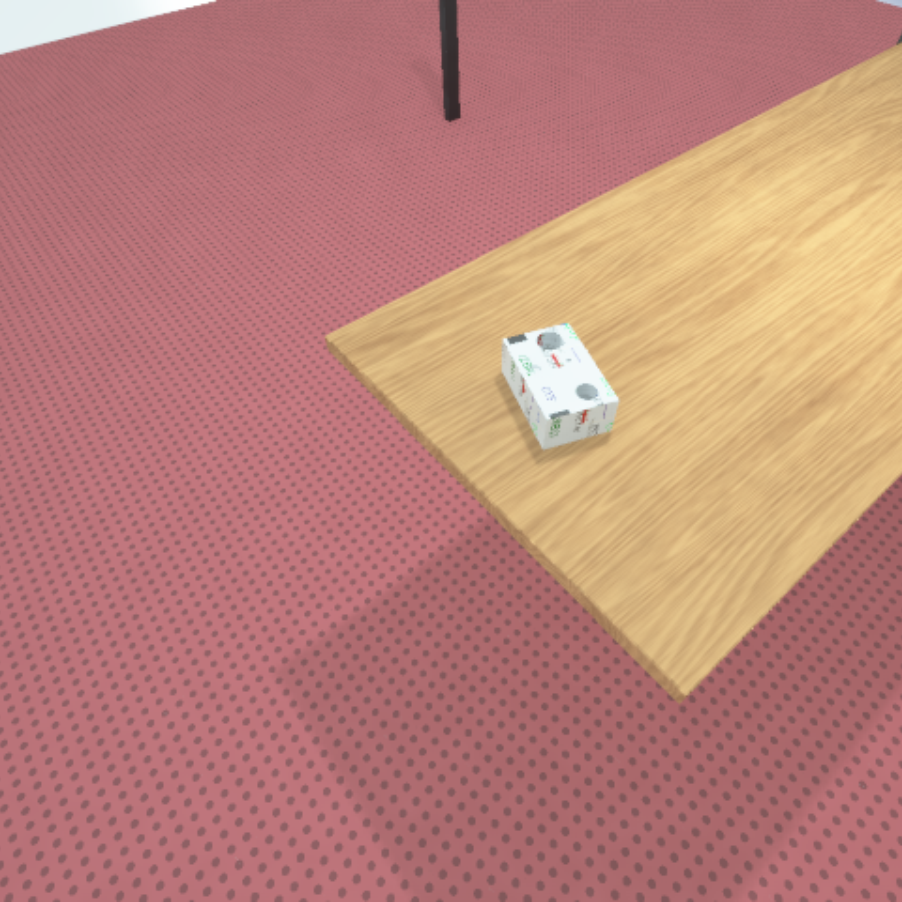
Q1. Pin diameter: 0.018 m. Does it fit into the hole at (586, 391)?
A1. Yes

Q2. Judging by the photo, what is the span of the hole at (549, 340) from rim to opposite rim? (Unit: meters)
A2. 0.035

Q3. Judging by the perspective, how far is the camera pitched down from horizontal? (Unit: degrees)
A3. 52

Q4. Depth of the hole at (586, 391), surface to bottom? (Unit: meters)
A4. 0.019

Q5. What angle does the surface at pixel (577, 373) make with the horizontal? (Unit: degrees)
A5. 0

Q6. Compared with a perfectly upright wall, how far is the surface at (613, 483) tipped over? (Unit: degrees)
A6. 90

